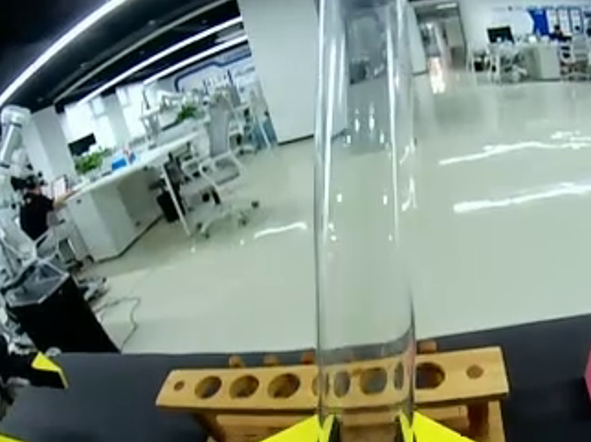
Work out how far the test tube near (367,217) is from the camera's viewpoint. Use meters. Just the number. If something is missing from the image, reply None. 0.08
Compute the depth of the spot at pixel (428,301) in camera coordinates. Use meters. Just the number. 1.61
